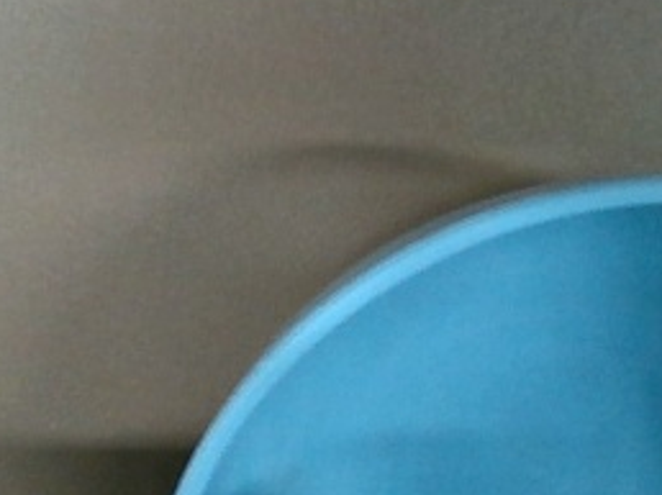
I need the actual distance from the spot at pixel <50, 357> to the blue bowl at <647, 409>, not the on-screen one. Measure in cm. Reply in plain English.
roughly 11.0 cm
